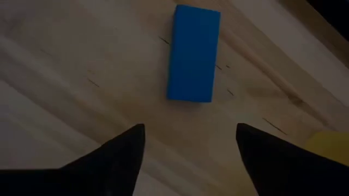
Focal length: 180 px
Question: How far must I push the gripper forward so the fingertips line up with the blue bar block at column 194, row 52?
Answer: 1.5 centimetres

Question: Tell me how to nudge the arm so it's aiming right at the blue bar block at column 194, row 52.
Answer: right by 0.1 centimetres and up by 4.5 centimetres

